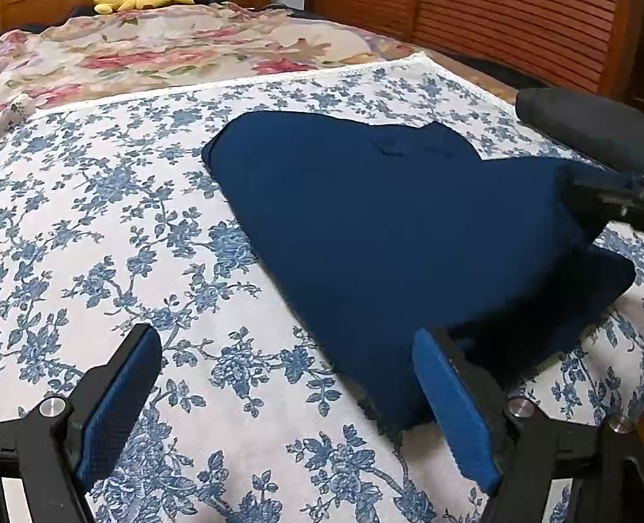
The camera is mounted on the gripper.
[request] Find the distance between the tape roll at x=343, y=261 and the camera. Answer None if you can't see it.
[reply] None
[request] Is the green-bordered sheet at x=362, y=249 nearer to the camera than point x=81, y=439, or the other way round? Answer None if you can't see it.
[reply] None
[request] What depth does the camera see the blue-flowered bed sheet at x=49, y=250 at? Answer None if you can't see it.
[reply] 26.3cm
